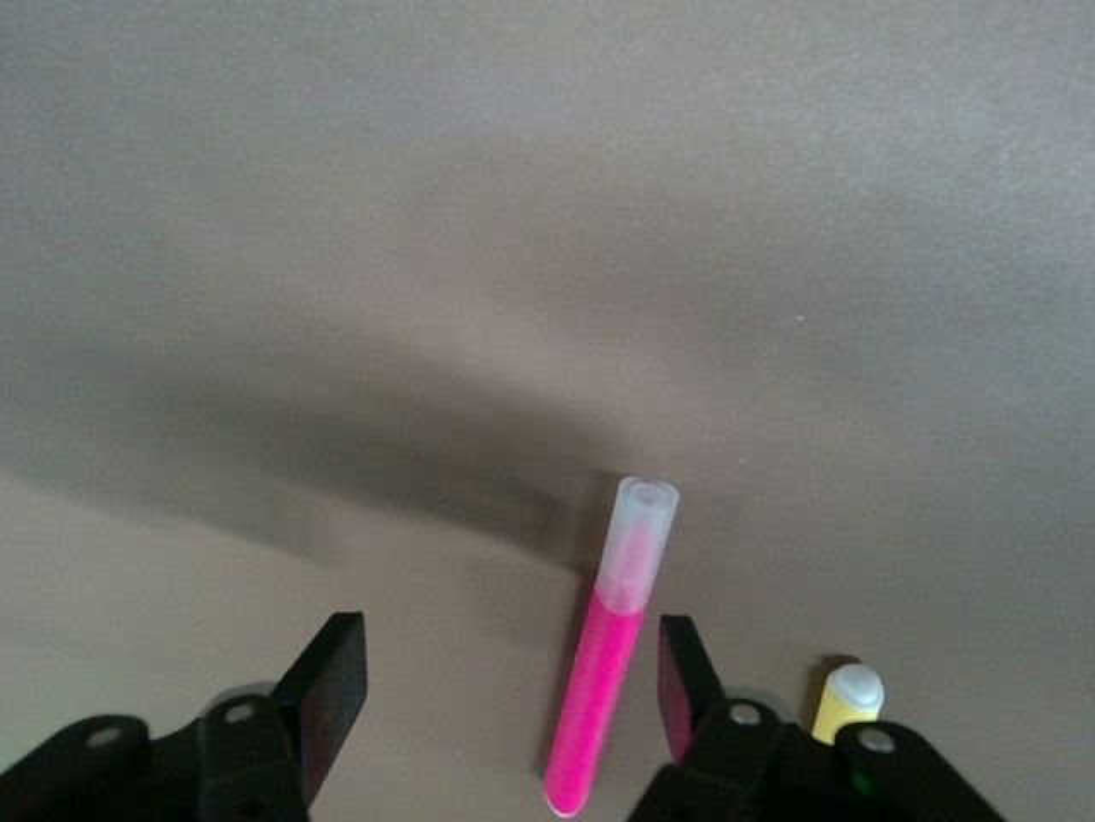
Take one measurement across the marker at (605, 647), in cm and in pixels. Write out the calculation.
Real size ≈ 1.5 cm
Endpoints: (579, 641), (631, 654)
Size in pixels = √((631 − 579)² + (654 − 641)²) = 54 px
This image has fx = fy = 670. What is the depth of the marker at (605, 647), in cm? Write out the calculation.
Distance from the camera = focal length × real size / size in pixels = 670 × 1.5 / 54 = 18.6 cm
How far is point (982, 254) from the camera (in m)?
0.137
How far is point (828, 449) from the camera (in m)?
0.161
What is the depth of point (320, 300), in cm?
15.1
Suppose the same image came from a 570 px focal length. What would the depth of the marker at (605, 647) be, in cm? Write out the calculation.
Distance from the camera = focal length × real size / size in pixels = 570 × 1.5 / 54 = 15.8 cm
